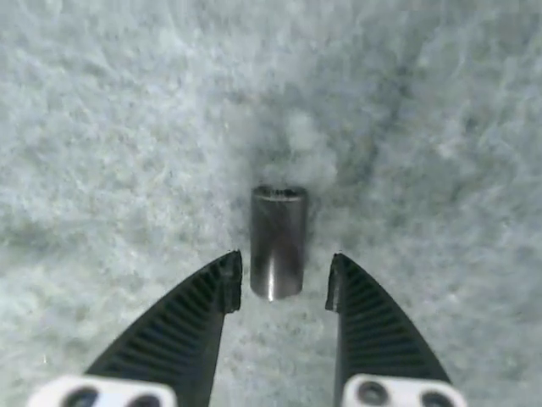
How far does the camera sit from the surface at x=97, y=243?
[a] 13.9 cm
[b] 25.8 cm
[a] 13.9 cm
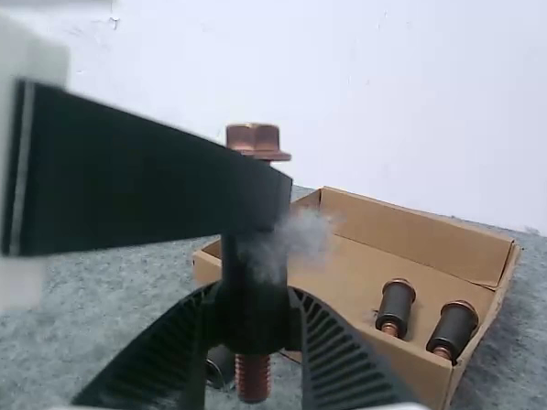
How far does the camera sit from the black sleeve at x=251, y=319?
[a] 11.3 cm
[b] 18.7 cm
[a] 11.3 cm
